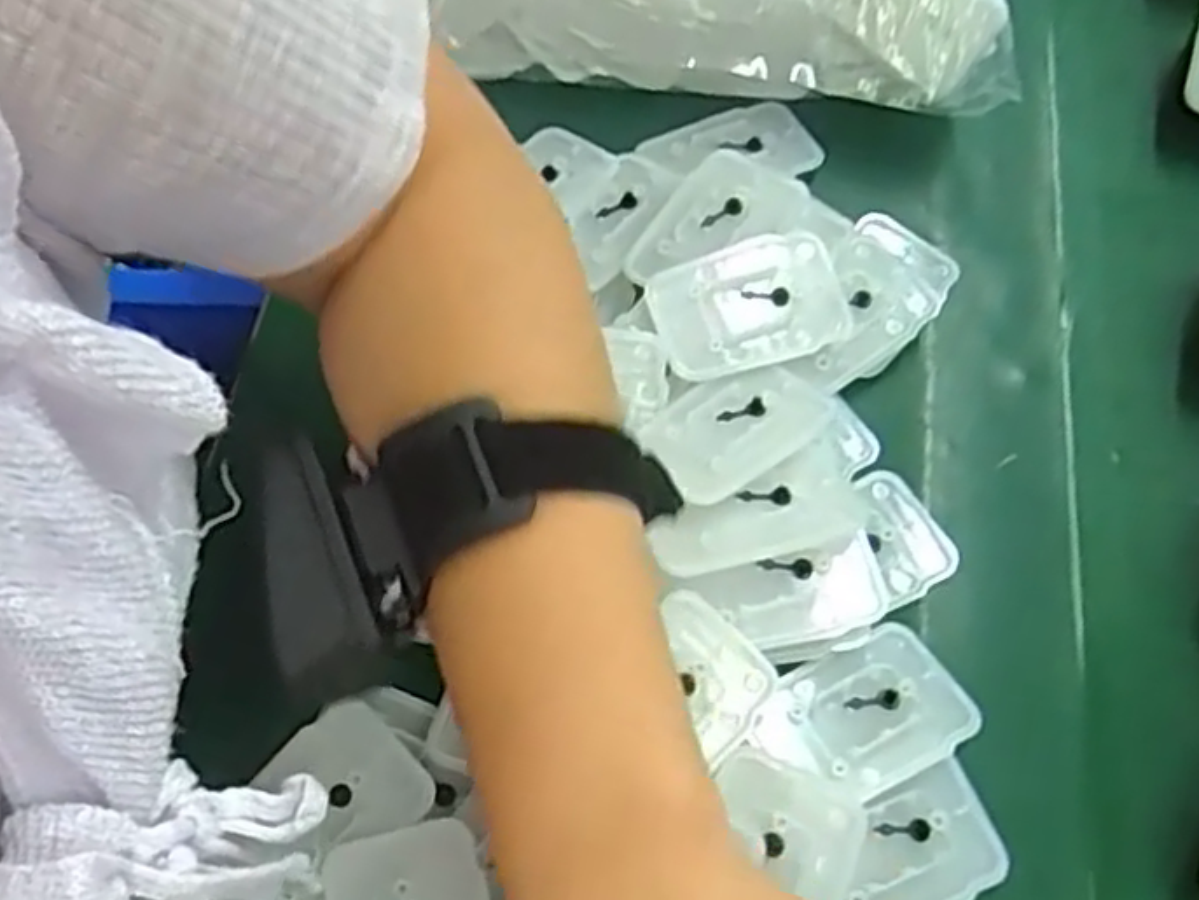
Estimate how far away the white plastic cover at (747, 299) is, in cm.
38.7
